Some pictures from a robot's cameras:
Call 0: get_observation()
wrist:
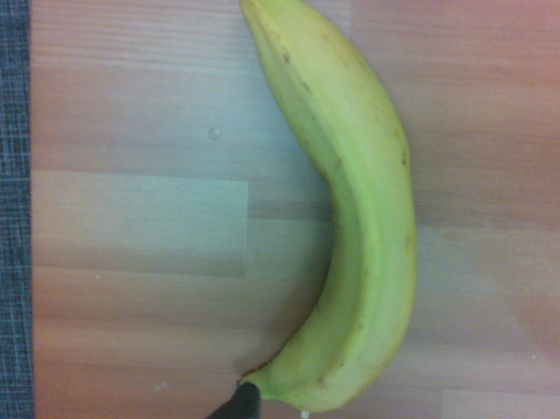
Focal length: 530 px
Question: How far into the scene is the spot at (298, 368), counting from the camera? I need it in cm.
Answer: 20.4 centimeters

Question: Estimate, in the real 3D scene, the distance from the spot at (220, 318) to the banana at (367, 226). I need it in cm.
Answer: 8.6 centimeters

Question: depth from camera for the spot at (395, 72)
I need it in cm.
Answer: 21.3 centimeters

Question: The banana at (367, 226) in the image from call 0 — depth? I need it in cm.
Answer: 18.0 centimeters

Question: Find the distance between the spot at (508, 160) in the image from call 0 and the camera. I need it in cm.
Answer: 21.5 centimeters

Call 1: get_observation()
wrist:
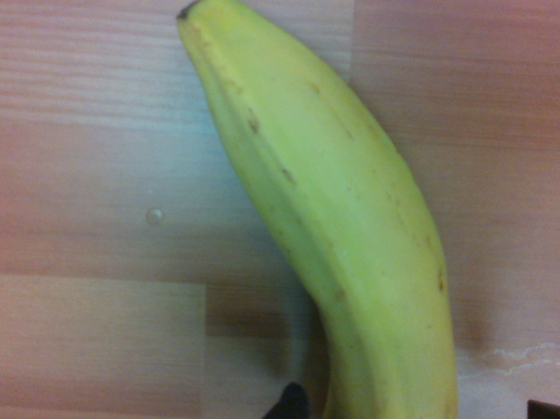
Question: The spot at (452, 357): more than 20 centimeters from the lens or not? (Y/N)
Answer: N

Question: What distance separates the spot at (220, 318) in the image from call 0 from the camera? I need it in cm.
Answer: 23.0 centimeters

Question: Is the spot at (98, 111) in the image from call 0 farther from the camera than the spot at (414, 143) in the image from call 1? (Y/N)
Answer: Y

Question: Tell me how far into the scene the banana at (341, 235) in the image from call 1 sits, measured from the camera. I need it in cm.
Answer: 11.3 centimeters

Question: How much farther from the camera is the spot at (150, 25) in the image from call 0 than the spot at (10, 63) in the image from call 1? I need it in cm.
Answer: 7.2 centimeters

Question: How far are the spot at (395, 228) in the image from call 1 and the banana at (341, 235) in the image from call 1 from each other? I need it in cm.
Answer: 1.2 centimeters

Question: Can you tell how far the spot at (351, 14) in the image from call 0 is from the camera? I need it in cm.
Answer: 21.1 centimeters

